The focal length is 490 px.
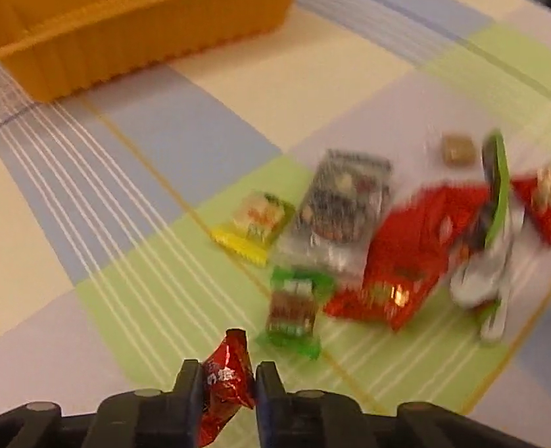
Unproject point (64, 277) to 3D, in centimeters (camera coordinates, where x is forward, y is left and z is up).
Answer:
(24.2, 11.1, -2.8)

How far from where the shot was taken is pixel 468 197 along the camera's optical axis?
24.1 centimetres

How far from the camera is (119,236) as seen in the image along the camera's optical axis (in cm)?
26.0

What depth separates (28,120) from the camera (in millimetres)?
329

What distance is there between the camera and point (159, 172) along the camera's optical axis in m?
0.291

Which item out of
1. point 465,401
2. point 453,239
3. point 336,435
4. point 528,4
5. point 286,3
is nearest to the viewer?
point 336,435

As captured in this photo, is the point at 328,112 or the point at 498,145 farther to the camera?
the point at 328,112

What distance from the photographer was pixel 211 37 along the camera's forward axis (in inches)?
14.05

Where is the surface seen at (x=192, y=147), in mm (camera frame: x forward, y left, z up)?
(305, 52, 49)

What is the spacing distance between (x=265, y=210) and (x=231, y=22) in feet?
0.578

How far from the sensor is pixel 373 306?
212 millimetres

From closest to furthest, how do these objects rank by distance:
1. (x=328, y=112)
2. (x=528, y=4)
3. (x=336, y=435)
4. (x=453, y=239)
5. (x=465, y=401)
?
1. (x=336, y=435)
2. (x=465, y=401)
3. (x=453, y=239)
4. (x=328, y=112)
5. (x=528, y=4)

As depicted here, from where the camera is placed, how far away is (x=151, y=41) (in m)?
0.327

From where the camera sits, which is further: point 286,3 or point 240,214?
point 286,3

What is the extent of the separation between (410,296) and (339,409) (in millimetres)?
120

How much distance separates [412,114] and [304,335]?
0.626 ft

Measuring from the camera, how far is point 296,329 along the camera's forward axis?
0.682ft

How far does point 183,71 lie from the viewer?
360mm

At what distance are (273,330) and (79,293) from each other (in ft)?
0.340

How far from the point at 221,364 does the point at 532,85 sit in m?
0.350

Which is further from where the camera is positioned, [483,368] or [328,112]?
[328,112]

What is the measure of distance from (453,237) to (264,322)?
10.1 cm

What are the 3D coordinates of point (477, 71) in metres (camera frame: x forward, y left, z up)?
(0.364, -0.166, 0.125)
